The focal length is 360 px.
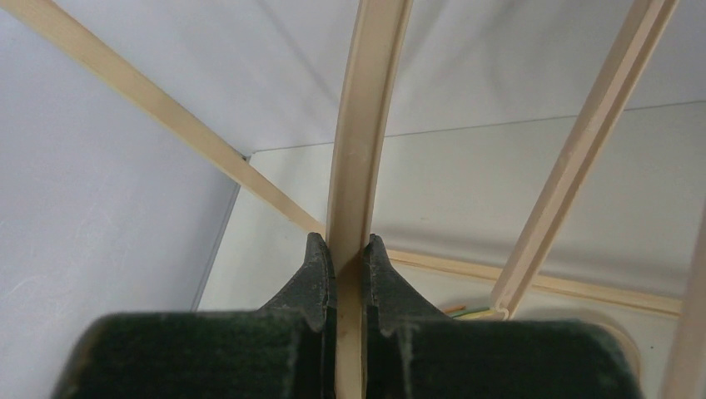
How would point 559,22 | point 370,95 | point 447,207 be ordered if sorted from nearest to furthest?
point 370,95 < point 559,22 < point 447,207

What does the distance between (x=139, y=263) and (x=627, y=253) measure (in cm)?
81.4

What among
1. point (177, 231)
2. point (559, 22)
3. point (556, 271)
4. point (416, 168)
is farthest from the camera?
point (177, 231)

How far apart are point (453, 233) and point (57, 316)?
659mm

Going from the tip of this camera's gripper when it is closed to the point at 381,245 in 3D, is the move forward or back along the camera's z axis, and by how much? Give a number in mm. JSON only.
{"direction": "back", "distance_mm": 22}

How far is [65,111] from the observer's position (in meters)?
0.593

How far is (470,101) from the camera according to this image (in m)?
0.578

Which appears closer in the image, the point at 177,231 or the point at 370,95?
the point at 370,95

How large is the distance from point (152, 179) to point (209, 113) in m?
0.179

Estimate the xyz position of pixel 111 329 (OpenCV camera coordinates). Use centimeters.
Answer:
(-2.3, 1.2, 3.3)

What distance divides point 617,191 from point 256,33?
559 mm

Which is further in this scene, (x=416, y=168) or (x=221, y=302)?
(x=221, y=302)

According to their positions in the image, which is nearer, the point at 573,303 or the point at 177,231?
the point at 573,303

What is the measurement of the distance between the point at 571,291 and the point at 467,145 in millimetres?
282

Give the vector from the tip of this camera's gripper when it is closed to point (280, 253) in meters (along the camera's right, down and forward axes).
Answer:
(-0.147, 0.087, 0.551)

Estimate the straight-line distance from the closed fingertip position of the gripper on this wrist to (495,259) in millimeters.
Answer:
424

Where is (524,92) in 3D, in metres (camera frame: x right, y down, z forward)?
(0.254, -0.161, 0.537)

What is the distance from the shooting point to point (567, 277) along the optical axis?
1.530ft

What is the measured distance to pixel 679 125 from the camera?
0.490 m

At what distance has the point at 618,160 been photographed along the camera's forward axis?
1.652 ft

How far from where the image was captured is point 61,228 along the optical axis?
0.590 metres

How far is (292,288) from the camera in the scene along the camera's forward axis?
0.090 m

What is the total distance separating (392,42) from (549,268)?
47.2cm

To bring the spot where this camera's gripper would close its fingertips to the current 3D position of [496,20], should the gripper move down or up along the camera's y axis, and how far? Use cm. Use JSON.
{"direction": "up", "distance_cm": 23.9}

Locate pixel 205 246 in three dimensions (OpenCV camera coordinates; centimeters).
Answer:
(-35.5, 11.0, 84.2)

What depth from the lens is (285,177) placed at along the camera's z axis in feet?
2.573

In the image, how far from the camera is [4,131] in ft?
1.732
